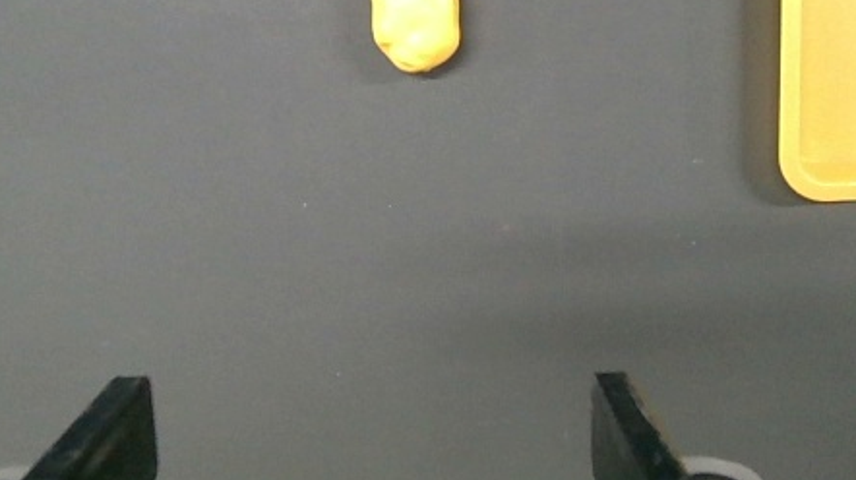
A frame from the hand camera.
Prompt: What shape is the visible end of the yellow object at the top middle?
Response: It is rounded and slightly uneven.

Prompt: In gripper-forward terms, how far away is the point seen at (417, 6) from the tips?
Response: 369 mm along the approach axis.

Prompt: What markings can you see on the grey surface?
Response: The grey surface has a few tiny pale specks scattered on it.

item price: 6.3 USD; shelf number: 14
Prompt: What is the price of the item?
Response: 6.3 USD

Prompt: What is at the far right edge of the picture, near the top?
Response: Part of a yellow tray

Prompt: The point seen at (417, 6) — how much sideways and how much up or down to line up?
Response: 6 mm right and 123 mm up, then it's aligned.

